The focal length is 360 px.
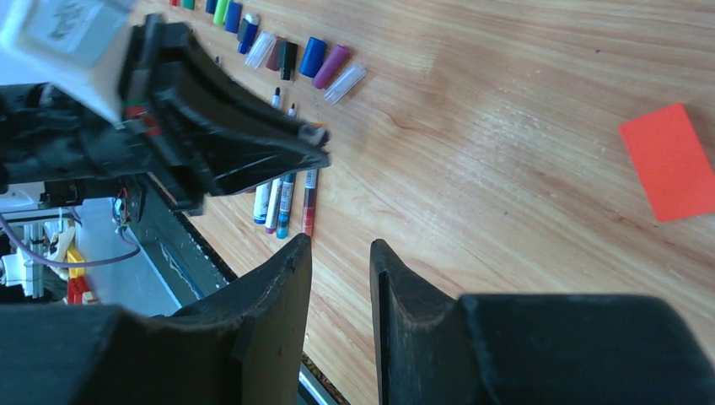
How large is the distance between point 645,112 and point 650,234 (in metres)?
0.061

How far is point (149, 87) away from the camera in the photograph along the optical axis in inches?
6.60

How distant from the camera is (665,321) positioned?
0.111 ft

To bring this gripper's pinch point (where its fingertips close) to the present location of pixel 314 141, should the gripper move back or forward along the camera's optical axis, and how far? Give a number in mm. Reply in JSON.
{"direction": "forward", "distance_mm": 100}

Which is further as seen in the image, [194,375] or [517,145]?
[517,145]

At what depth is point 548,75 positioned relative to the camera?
0.665 feet

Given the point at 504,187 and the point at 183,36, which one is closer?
the point at 183,36

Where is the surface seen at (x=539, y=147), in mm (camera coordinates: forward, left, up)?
(209, -108, 31)

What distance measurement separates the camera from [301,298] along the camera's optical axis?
0.129 metres

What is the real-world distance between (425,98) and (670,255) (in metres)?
0.164

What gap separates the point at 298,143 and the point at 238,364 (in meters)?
0.191

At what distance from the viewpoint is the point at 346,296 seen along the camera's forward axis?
1.056 ft

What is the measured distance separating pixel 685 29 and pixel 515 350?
212mm

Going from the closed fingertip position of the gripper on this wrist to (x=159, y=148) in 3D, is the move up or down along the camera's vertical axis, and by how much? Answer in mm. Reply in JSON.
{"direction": "up", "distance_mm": 45}

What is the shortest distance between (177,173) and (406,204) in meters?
0.157

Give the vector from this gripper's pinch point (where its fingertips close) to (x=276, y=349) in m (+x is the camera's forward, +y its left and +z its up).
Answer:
(-0.060, 0.013, -0.019)

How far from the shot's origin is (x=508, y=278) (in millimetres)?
228

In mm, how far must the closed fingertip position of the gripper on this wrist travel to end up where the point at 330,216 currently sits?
178

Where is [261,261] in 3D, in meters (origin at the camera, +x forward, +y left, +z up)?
(0.402, 0.102, -0.067)

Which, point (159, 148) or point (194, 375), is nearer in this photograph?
point (194, 375)

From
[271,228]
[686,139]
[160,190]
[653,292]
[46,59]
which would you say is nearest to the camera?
[46,59]

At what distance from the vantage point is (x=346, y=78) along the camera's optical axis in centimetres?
28.3

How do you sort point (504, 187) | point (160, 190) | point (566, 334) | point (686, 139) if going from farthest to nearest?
1. point (160, 190)
2. point (504, 187)
3. point (686, 139)
4. point (566, 334)

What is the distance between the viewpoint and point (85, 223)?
34.12 inches

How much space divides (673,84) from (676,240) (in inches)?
2.92

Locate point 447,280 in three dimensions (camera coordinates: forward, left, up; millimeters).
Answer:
(256, -66, -57)

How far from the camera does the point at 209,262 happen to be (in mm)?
484
